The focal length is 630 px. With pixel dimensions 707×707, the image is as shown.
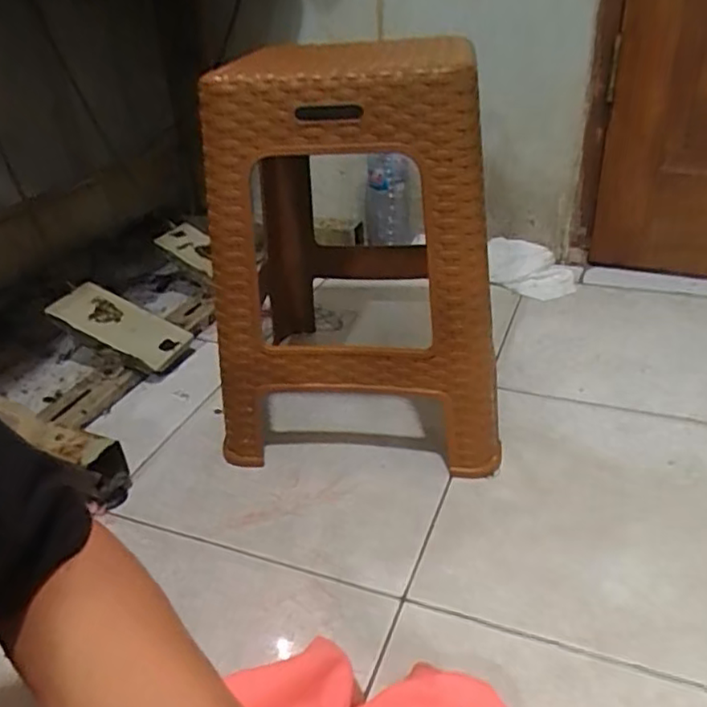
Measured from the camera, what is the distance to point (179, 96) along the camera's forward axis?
1172 mm

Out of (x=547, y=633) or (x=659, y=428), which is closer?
(x=547, y=633)

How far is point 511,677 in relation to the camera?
564 mm

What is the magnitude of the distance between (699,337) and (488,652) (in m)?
0.701

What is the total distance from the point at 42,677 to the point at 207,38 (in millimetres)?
1032

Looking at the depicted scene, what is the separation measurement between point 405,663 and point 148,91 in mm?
1070

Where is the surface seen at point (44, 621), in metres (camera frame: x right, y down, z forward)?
(-0.162, 0.141, 0.331)

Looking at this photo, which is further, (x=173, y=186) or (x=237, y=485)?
(x=173, y=186)

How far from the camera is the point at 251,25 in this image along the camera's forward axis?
1.022m

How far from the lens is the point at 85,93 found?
106.1cm

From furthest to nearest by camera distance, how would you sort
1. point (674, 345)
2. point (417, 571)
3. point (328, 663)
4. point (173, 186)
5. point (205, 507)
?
point (173, 186) → point (674, 345) → point (205, 507) → point (417, 571) → point (328, 663)

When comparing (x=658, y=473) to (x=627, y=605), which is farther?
(x=658, y=473)

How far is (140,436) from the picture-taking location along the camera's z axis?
0.861 m

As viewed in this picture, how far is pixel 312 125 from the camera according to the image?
0.579 meters

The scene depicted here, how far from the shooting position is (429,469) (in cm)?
79.0

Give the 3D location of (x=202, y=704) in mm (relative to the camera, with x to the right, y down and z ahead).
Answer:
(-74, 171, 306)

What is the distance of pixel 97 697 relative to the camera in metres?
0.311

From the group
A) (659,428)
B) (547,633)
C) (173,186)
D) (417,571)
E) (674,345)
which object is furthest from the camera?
(173,186)

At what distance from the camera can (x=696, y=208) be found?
1.189 meters

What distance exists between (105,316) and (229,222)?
44.0 centimetres

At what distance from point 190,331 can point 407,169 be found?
1.519ft

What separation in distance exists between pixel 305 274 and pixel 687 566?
2.102 feet

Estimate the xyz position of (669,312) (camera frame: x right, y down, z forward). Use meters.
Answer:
(0.559, -0.072, 1.116)
